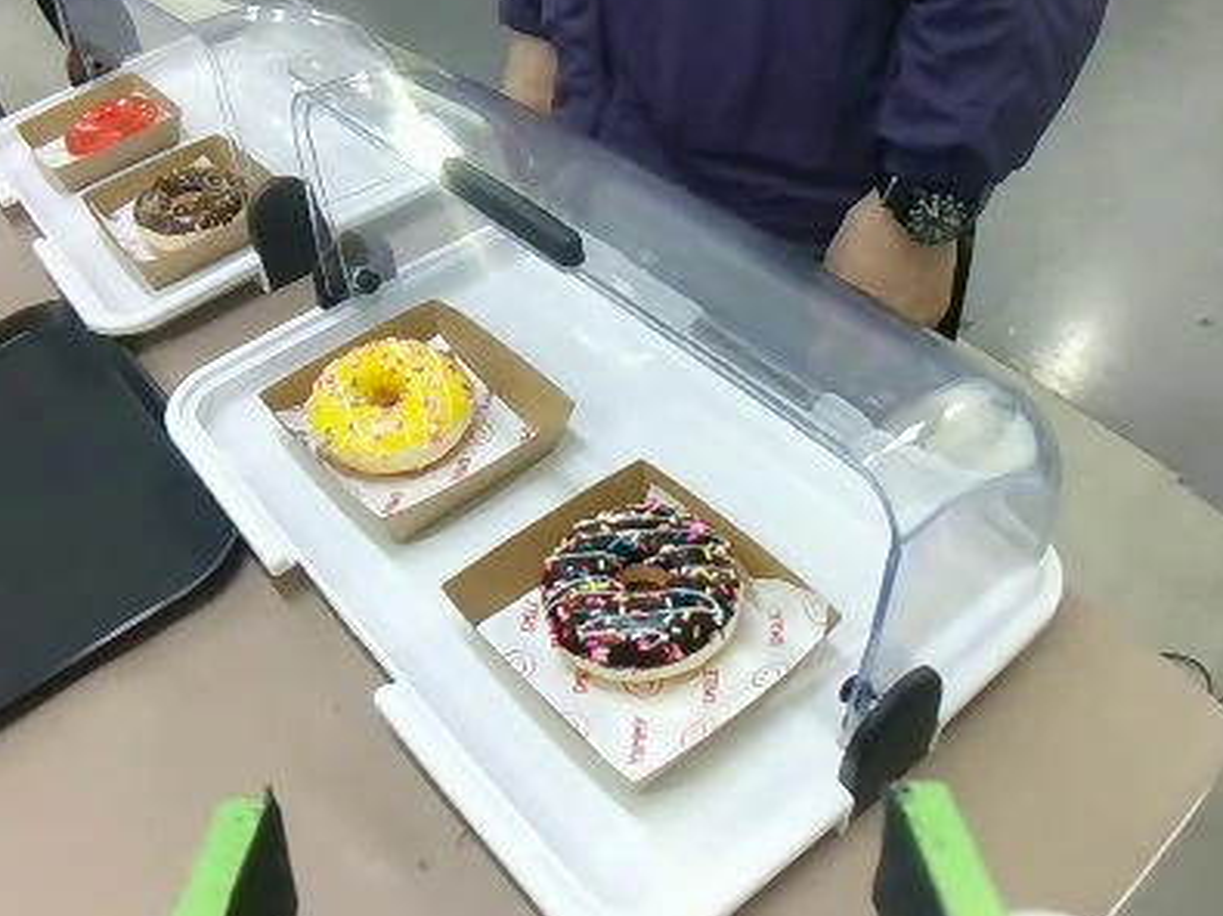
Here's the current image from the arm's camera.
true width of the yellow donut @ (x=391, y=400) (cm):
9.3
